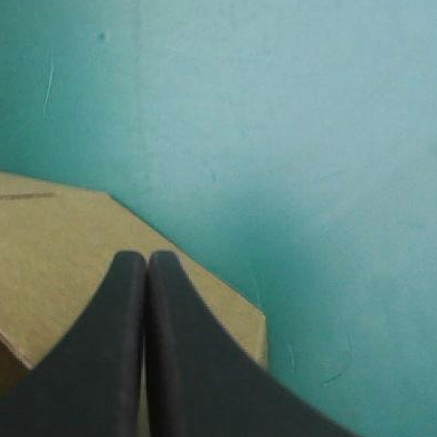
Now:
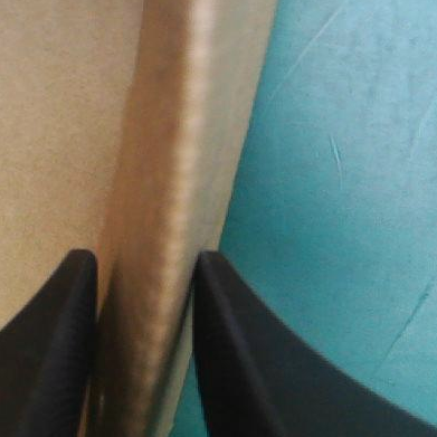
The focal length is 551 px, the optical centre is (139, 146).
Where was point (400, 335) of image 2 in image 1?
[45, 94]
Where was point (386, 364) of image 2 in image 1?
[43, 112]
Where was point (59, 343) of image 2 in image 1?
on the gripper
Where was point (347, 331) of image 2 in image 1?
[20, 104]
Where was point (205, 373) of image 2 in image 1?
on the gripper
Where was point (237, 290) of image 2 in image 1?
on the gripper
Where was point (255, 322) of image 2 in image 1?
on the gripper
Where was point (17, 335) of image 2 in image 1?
on the gripper
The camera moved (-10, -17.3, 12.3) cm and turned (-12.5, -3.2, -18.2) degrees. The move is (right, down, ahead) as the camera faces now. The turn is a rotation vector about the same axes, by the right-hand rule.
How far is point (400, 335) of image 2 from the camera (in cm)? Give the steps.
In image 1: (45, 94)
Lens distortion: small
Without the rotation = (45, 94) rotated by (12.5, 3.2, 18.2) degrees = (113, -53)
Parallax in y = -53 − 335 = -388 px
Pixels from centre = -53 − 146 = -199 px
Depth = (focal length × move down − pixels from centre × move ahead) ÷ parallax = (551 × (-17.3) − (-199) × 12.3) ÷ (-388) = (-9532.3 − (-2447.7)) ÷ (-388) = -7084.6 ÷ (-388) = 18.3 cm
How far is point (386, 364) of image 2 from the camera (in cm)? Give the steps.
In image 1: (43, 112)
Lens distortion: small
Without the rotation = (43, 112) rotated by (12.5, 3.2, 18.2) degrees = (106, -35)
Parallax in y = -35 − 364 = -399 px
Pixels from centre = -35 − 146 = -181 px
Depth = (focal length × move down − pixels from centre × move ahead) ÷ parallax = (551 × (-17.3) − (-181) × 12.3) ÷ (-399) = (-9532.3 − (-2226.3)) ÷ (-399) = -7306 ÷ (-399) = 18.3 cm
